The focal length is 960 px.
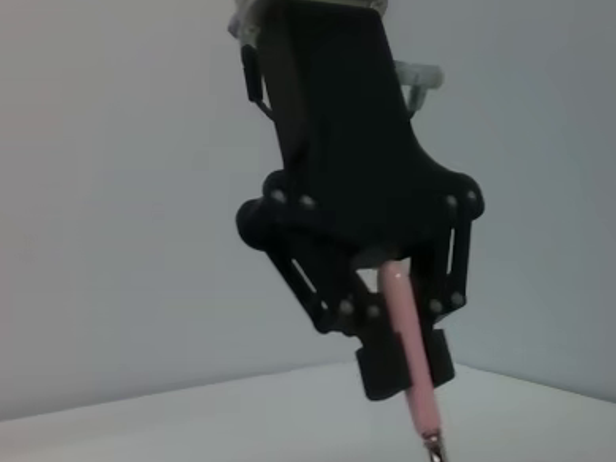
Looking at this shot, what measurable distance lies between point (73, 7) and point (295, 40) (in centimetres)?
57.1

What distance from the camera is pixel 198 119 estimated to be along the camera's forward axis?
911 millimetres

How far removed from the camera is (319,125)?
0.33m

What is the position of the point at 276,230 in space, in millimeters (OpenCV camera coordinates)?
(-11, 0, 336)

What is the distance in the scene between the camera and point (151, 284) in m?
0.90

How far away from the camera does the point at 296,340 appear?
3.159 feet

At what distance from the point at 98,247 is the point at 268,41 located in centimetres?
56.1

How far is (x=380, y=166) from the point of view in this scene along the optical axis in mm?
336

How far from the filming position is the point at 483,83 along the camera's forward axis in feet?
2.79

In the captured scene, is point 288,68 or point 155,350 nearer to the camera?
point 288,68

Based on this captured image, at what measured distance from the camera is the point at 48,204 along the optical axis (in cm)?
86.3

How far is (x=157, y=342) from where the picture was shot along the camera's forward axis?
90.6 cm

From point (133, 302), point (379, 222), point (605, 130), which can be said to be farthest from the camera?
point (133, 302)

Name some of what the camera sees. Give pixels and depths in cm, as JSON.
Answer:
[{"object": "spoon", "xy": [418, 382], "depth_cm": 33.4}]

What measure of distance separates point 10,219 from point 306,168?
580 mm

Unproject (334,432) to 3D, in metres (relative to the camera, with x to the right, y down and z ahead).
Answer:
(0.020, 0.152, 0.721)

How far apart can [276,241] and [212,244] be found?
23.15 inches
